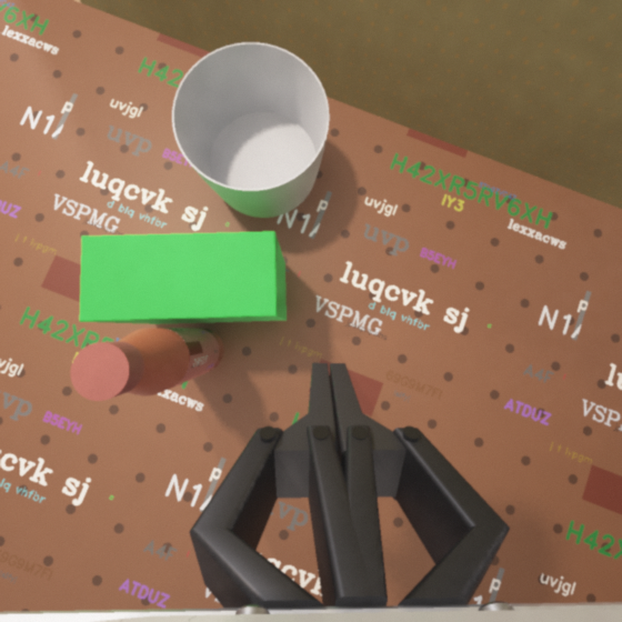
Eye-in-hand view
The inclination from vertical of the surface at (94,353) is 90 deg.
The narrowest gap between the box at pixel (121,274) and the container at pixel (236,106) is 42 mm.
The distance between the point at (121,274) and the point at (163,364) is 73 mm.
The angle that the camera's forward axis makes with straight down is 4 deg.
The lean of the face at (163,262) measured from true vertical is 90 deg.
